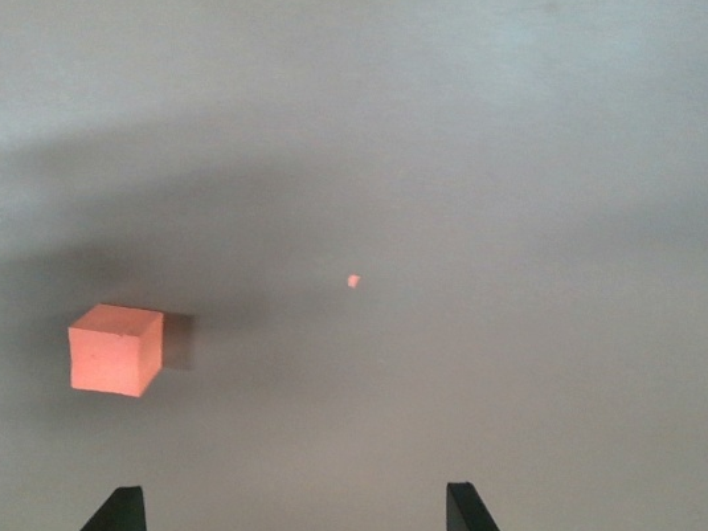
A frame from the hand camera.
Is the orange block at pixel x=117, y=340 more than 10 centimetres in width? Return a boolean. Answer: false
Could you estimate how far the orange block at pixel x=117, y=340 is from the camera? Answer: 43 centimetres
